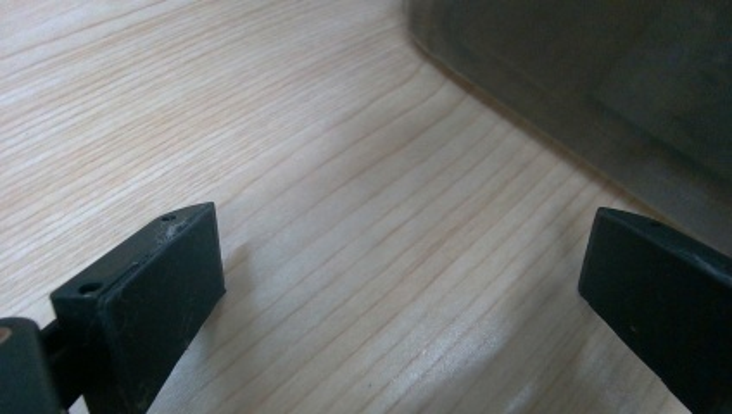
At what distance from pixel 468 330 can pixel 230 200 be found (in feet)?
0.240

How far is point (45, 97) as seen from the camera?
0.391ft

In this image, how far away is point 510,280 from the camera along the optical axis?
100 mm

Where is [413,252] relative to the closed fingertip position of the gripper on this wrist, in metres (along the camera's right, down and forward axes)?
(0.003, 0.005, -0.012)

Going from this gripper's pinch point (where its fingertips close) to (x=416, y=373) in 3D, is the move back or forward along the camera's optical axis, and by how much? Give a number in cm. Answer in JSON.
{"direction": "back", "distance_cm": 2.4}

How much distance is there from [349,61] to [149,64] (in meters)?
0.068

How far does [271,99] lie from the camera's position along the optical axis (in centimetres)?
12.2

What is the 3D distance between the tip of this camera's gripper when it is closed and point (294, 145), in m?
0.041

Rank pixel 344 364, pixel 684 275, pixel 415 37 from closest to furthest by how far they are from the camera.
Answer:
pixel 684 275
pixel 344 364
pixel 415 37

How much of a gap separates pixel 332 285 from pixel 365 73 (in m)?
0.074

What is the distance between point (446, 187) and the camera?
111 millimetres

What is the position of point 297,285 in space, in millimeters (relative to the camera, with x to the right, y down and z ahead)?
(-18, 20, 97)

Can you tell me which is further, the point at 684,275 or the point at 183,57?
the point at 183,57

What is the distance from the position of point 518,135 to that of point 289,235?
0.078m

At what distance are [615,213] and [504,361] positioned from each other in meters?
0.043

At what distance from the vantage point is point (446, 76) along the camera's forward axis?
0.129m

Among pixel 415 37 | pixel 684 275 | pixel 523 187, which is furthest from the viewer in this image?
pixel 415 37

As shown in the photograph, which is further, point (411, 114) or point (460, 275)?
point (411, 114)

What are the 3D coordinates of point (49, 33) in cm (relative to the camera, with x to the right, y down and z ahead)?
(-11.1, -6.1, 13.1)

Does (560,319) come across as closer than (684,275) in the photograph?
No

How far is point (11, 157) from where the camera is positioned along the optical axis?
11.0 centimetres

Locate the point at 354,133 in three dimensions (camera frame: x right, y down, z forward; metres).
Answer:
(-0.004, -0.023, 0.118)

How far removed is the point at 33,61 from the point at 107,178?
0.058 meters

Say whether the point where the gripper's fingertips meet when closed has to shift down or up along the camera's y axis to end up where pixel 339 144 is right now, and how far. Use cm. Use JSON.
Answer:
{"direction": "up", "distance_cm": 2.7}

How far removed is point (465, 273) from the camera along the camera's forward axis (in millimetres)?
100

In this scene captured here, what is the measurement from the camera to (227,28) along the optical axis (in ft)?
0.444

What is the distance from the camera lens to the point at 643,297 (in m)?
0.072
